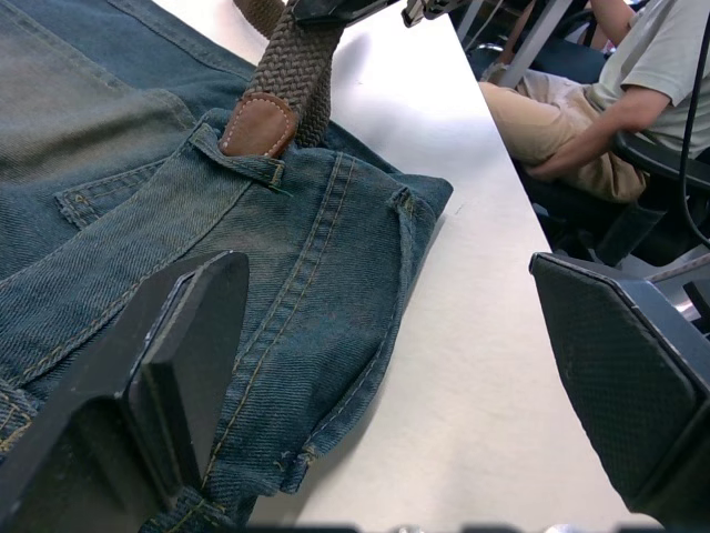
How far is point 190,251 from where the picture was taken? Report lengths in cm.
16.7 cm

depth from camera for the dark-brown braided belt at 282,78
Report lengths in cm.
20.4 cm

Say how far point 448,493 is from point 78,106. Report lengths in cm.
25.3 cm

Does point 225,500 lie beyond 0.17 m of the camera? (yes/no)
no

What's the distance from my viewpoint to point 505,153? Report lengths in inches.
13.6 in

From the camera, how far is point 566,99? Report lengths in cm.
107.2 cm

